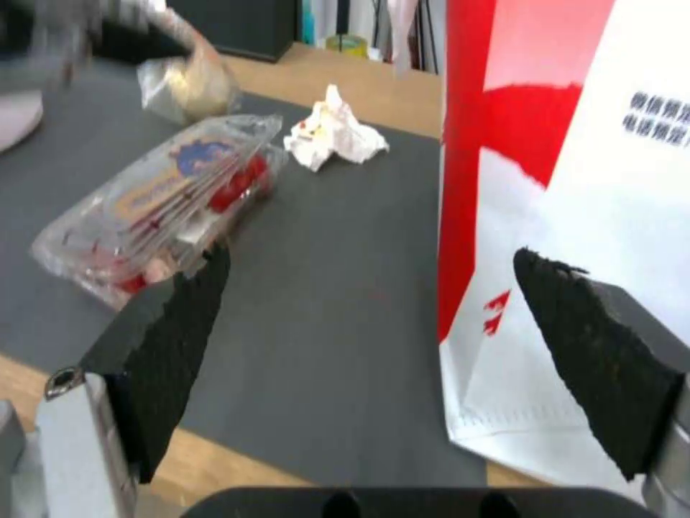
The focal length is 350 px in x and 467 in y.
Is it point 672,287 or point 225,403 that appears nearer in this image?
point 672,287

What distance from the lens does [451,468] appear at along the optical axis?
0.704 ft

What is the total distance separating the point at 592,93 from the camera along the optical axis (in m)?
0.131

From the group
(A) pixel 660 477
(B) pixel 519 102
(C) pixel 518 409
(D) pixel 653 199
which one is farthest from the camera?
(C) pixel 518 409

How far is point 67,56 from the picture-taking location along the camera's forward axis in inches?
7.11

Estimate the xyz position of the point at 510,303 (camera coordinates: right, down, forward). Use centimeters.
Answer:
(8.2, 1.7, 17.4)

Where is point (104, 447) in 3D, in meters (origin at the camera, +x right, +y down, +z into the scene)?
(-0.044, 0.025, 0.062)

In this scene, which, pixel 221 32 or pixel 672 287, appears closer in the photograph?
pixel 672 287

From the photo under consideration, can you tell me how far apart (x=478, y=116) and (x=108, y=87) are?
0.537m

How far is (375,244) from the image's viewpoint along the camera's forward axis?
341 millimetres

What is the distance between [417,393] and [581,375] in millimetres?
159

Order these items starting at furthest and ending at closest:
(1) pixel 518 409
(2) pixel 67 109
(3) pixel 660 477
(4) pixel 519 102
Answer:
(2) pixel 67 109 → (1) pixel 518 409 → (4) pixel 519 102 → (3) pixel 660 477

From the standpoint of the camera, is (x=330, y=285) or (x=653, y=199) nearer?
(x=653, y=199)

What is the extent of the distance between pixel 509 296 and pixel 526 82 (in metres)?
0.075

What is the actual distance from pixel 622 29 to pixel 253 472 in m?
0.229

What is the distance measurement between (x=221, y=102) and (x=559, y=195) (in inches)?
16.05

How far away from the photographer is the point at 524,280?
4.65 inches

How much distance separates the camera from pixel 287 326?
26.8cm

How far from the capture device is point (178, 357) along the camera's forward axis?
9.1 centimetres

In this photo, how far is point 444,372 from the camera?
0.746 ft

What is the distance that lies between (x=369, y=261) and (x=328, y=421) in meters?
0.130

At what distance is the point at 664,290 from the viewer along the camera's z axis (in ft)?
0.462

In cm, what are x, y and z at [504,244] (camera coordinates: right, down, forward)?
(7.7, -0.5, 17.1)
